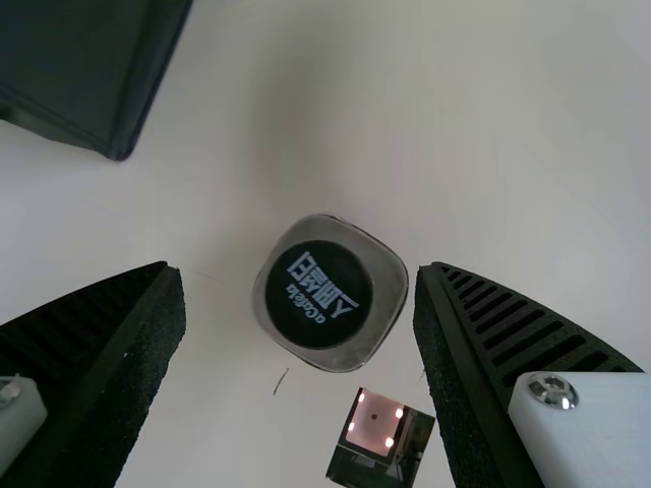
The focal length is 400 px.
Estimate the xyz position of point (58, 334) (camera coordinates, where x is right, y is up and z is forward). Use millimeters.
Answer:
(-57, -21, 84)

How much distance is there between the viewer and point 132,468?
297 millimetres

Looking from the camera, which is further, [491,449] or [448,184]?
[448,184]

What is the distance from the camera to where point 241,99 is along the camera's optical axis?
317 mm

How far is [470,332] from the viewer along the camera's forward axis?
8.9cm

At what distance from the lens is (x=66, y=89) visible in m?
0.255

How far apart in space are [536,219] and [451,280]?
0.711ft

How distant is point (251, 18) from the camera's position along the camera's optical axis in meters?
0.322

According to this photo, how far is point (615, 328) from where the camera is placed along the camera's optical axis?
0.913 feet

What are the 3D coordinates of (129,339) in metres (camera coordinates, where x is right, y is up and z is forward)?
(-0.043, -0.022, 0.087)

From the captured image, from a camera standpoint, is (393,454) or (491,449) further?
(393,454)

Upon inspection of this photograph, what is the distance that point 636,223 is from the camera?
11.17 inches

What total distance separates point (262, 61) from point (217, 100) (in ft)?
0.158

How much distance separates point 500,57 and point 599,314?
204 mm

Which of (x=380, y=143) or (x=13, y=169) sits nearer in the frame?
(x=380, y=143)

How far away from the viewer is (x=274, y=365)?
0.969ft

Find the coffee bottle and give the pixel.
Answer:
[318,296]

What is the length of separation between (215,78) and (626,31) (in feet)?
1.044
